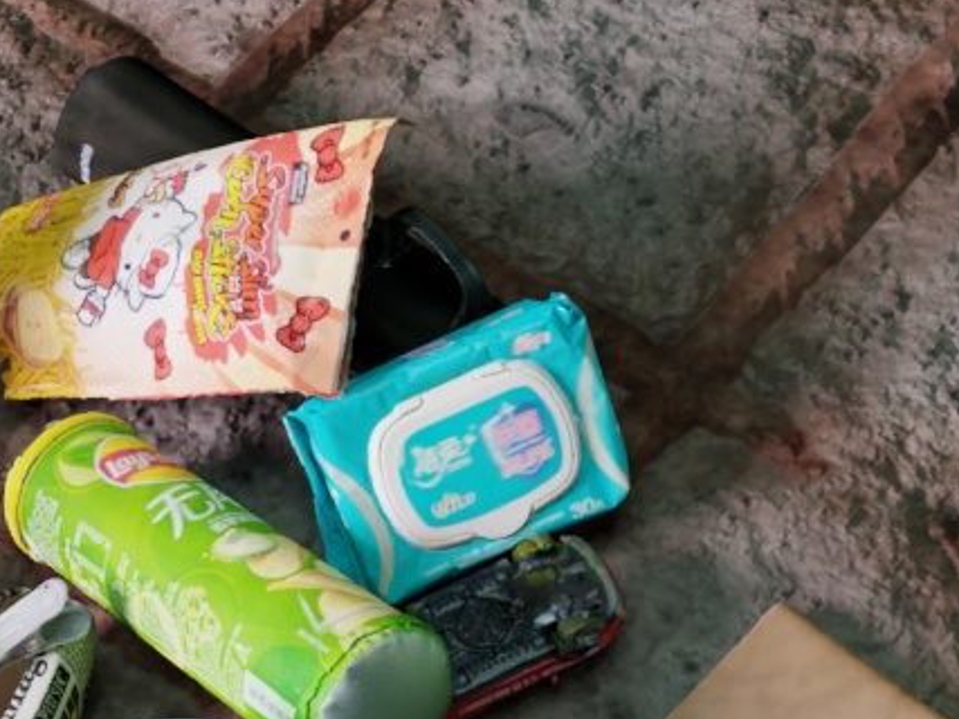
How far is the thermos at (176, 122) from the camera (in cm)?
94.0
